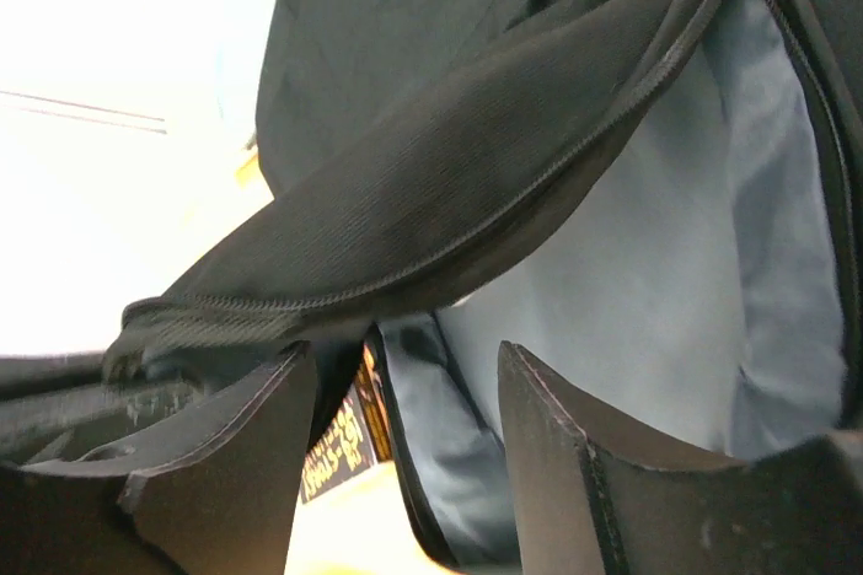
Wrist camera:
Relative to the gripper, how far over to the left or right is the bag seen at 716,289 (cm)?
Should be 12.4 centimeters to the right.
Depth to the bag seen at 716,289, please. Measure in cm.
19.9 centimeters from the camera.
